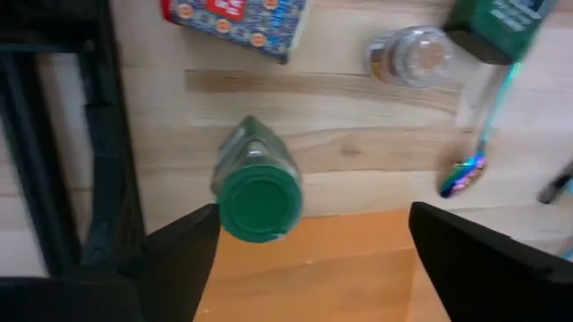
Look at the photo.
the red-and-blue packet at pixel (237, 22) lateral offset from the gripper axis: left 4.0 cm
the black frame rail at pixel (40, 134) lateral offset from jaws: left 18.2 cm
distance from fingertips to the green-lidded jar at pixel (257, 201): 4.0 cm
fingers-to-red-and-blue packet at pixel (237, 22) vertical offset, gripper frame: up 7.5 cm
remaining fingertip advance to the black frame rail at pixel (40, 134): 9.6 cm
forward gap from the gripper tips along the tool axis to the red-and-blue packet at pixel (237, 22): 9.0 cm
